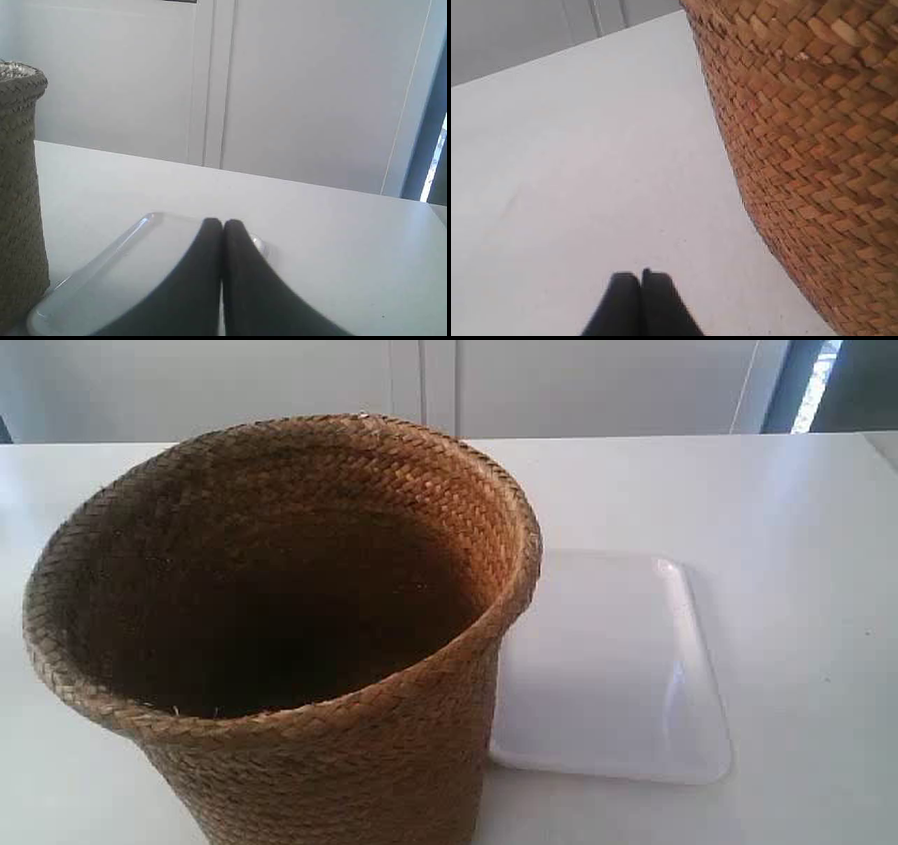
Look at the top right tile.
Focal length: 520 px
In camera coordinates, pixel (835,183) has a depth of 19.0 cm.
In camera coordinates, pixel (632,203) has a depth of 40.0 cm.
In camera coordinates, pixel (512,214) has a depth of 41.4 cm.
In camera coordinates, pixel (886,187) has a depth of 17.6 cm.
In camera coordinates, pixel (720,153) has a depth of 44.0 cm.
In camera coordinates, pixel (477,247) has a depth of 38.5 cm.
